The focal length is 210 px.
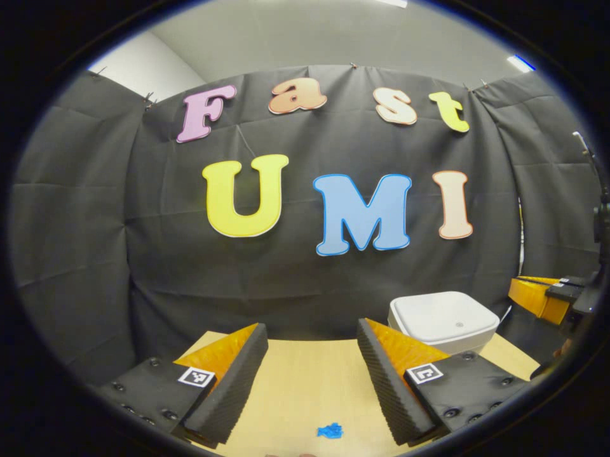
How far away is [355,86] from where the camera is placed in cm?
78.7

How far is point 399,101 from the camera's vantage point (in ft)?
2.498

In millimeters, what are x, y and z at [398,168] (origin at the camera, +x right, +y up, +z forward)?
(392, 292, 764)

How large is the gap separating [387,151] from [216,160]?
0.725 m

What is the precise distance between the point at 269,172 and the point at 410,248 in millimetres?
658

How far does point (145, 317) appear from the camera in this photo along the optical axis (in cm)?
72.9

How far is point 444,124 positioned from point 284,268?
114.1cm

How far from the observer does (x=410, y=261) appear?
0.748 meters

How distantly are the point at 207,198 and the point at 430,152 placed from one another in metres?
1.008

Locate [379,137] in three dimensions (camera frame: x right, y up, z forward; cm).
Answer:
(32.5, 45.8, 76.9)

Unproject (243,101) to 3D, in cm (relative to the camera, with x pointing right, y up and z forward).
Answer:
(-30.1, 70.2, 76.9)

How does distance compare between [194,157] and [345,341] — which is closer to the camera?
[345,341]

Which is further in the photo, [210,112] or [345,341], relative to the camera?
[210,112]

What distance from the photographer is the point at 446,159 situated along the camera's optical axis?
740 mm

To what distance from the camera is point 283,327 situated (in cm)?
74.6

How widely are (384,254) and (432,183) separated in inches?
17.06

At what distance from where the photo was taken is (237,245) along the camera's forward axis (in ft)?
2.444

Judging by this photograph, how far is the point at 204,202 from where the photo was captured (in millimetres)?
744

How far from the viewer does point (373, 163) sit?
763mm

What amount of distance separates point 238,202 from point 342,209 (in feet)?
1.305
